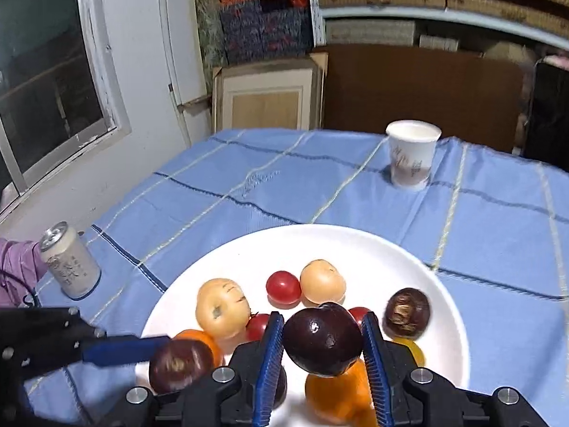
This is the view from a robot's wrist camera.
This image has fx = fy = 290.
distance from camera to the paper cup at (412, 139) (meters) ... 0.343
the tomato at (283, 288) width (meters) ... 0.030
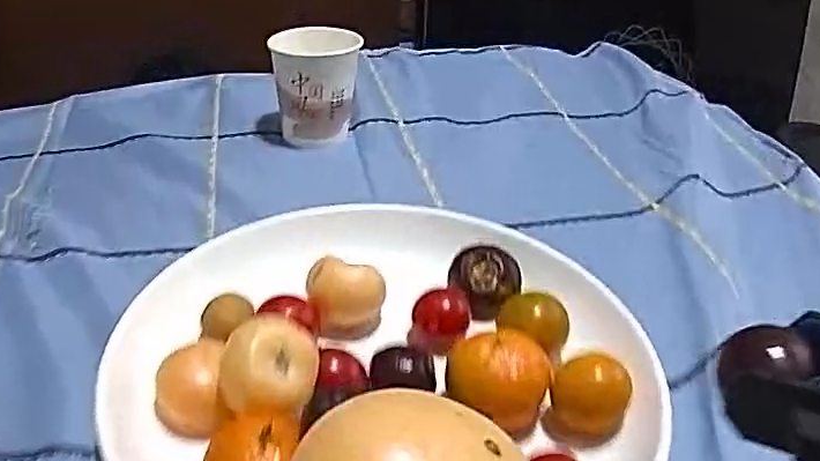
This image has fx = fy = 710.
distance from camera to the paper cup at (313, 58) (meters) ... 0.493
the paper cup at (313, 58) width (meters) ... 0.061
